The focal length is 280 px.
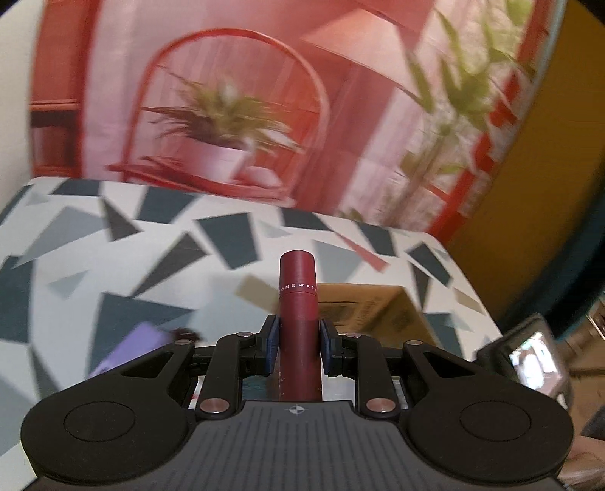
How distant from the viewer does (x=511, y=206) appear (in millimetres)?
594

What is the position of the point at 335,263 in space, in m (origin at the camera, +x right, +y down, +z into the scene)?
(0.062, 0.015, 0.466)

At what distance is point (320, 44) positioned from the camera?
41.4 centimetres

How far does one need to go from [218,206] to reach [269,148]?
167 millimetres

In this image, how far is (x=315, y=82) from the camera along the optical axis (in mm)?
464

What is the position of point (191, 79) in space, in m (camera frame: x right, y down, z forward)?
(-0.199, -0.328, 0.428)

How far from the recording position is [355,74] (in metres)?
0.458

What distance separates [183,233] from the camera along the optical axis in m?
0.393

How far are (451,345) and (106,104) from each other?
78.4 centimetres

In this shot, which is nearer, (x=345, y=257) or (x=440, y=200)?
(x=345, y=257)

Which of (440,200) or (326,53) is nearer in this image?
(326,53)

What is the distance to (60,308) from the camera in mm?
223

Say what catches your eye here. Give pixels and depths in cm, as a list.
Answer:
- cardboard box [378,310]: 30.9 cm
- dark red tube [298,302]: 13.7 cm

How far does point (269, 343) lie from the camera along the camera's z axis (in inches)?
4.09

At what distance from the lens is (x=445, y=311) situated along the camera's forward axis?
462 millimetres

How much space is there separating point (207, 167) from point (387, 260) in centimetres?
41.1

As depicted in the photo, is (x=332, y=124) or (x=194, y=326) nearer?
(x=194, y=326)

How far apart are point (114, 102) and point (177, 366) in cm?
58.8
